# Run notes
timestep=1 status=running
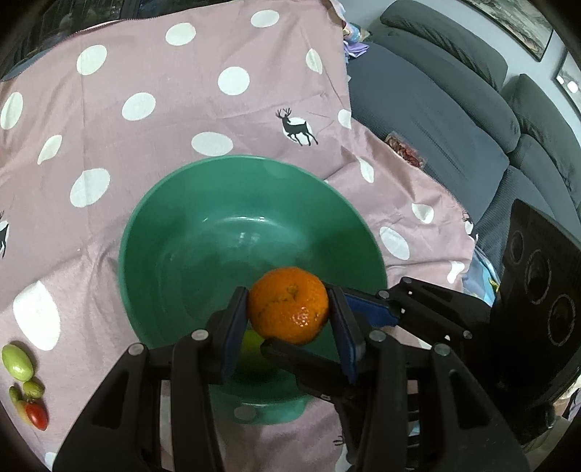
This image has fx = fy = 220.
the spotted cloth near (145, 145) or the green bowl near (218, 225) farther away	the spotted cloth
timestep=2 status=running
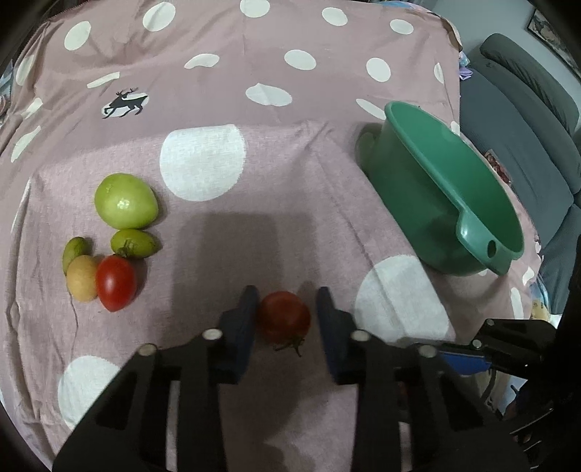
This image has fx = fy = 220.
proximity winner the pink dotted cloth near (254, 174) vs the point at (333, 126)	the pink dotted cloth near (254, 174)
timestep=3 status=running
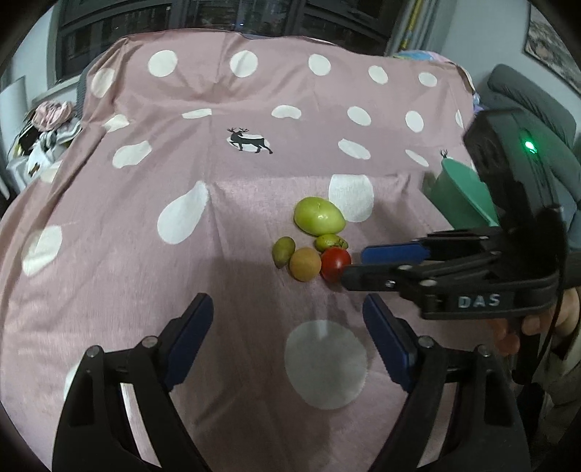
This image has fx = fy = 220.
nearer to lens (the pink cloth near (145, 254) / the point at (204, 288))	the point at (204, 288)
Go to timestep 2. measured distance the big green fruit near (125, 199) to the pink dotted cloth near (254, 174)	0.099 meters
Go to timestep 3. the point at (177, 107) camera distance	0.376 meters
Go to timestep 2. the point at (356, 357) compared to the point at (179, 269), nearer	the point at (356, 357)
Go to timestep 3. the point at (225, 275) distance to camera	0.147 meters
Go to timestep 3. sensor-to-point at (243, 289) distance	0.152 meters
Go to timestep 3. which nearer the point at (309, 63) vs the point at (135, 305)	the point at (135, 305)
